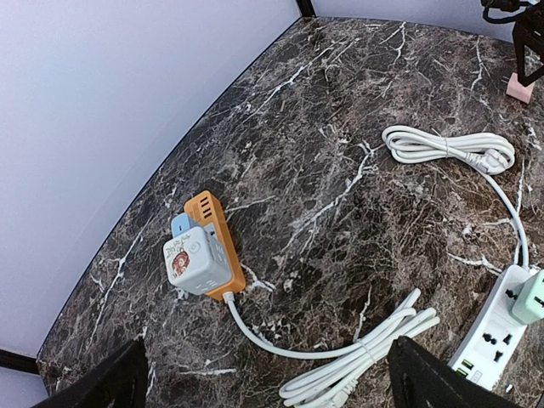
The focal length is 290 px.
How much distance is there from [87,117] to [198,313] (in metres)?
0.391

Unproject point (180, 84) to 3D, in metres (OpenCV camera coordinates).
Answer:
(-0.178, -0.254, 0.564)

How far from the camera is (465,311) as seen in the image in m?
0.243

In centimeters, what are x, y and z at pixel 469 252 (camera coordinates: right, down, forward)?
(23.0, 5.4, 26.9)

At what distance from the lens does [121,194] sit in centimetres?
55.3

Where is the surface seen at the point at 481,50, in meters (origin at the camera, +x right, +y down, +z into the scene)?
(0.415, -0.296, 0.397)

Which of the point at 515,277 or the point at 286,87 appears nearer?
the point at 515,277

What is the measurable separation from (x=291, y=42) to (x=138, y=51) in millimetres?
357

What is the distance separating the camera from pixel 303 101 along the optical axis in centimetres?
49.8

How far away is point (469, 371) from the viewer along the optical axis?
191mm

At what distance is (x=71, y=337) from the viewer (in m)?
0.441

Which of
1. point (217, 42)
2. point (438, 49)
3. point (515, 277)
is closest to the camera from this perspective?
point (515, 277)

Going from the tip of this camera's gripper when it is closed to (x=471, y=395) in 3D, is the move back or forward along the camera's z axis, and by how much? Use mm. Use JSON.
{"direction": "back", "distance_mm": 43}

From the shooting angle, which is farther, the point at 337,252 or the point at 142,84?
the point at 142,84

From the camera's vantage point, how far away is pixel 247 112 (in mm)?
543

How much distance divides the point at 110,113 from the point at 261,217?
348 millimetres

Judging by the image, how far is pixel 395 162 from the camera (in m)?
0.365

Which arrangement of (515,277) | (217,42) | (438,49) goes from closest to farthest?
(515,277) → (438,49) → (217,42)

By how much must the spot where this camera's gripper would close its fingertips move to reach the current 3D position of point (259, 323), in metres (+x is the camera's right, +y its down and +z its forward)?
(-0.009, 0.088, 0.239)

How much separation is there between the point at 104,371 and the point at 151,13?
23.38 inches

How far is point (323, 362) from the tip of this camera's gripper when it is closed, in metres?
0.227

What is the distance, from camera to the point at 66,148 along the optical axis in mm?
437

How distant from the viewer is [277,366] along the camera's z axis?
0.296 meters

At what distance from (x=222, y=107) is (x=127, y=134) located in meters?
0.205

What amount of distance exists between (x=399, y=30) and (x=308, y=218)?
1.579ft

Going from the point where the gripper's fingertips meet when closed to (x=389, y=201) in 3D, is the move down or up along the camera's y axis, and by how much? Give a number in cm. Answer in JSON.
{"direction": "up", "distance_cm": 5.9}

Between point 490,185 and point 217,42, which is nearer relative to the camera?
point 490,185
